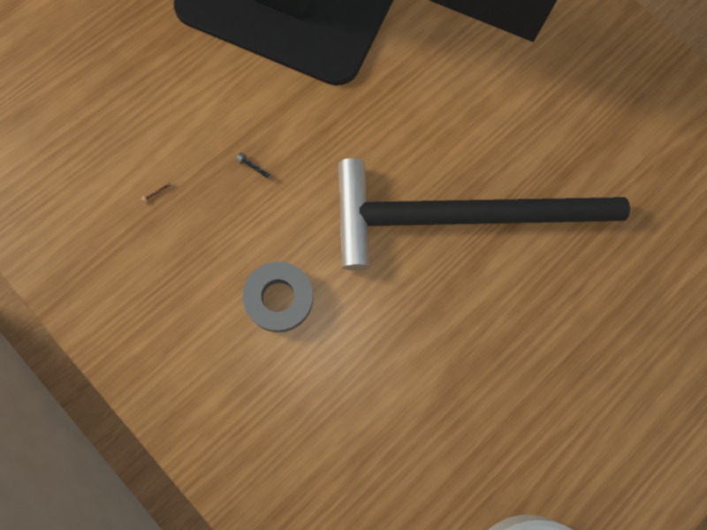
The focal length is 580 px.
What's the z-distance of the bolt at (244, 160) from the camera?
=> 23.8 inches
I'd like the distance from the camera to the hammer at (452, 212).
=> 23.0 inches
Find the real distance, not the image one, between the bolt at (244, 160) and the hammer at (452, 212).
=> 8.6 inches
